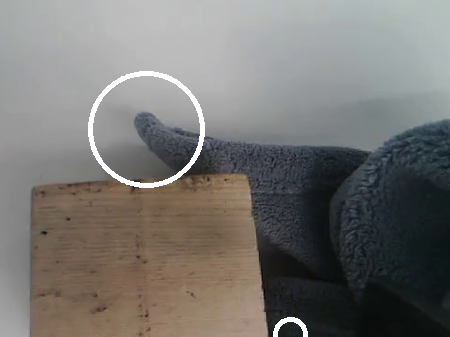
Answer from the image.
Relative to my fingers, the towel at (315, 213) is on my right.
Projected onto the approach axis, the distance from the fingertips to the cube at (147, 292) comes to 3 cm.
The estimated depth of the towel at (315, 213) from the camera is 20 cm.
